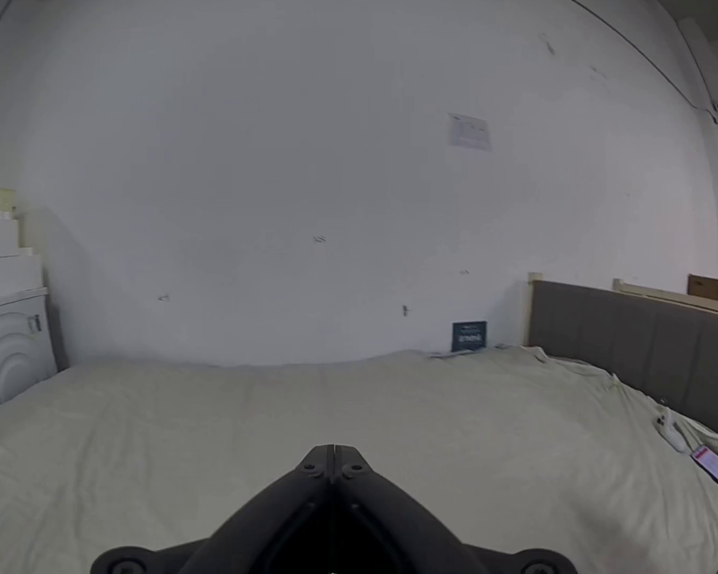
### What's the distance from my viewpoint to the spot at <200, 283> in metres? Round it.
1.06 meters

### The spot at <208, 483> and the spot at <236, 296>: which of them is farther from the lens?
the spot at <236, 296>

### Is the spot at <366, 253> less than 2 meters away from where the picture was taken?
yes

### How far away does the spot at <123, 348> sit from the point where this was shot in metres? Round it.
1.01 meters

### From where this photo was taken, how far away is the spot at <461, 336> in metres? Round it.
1.27 meters

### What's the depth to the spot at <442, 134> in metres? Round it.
1.19 meters

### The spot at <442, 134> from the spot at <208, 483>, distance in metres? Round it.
1.42 meters

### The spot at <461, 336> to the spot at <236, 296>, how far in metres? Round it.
0.96 meters

